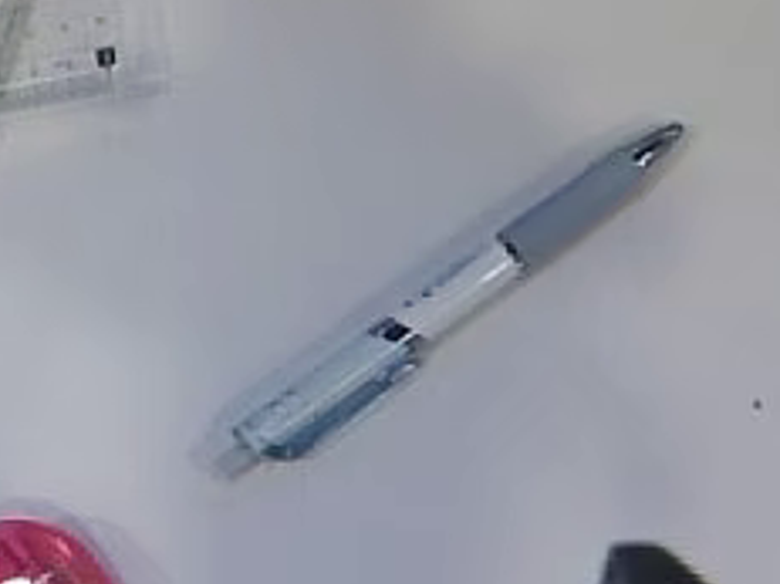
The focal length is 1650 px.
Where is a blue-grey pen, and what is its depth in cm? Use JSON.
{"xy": [379, 362], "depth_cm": 41.4}
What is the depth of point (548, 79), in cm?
43.7
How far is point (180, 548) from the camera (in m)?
0.419
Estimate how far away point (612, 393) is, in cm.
41.4
